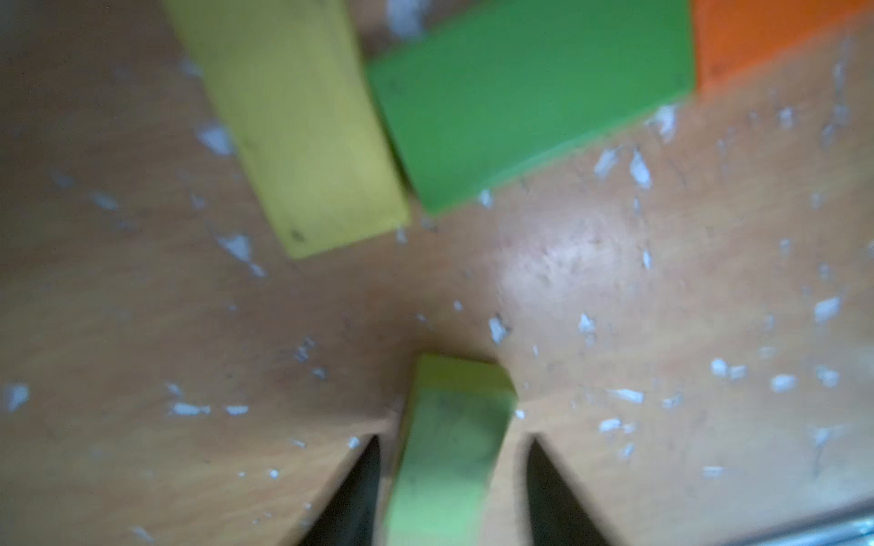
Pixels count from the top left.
Pointing the TCP at the loose green block at 449,449 means moving it in the image up.
The loose green block at 449,449 appears at a camera distance of 84 millimetres.
